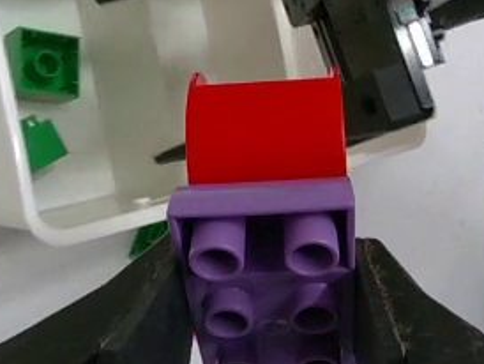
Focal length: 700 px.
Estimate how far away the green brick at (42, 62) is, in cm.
35.5
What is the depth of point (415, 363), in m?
0.08
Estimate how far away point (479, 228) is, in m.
0.66
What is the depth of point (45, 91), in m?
0.34
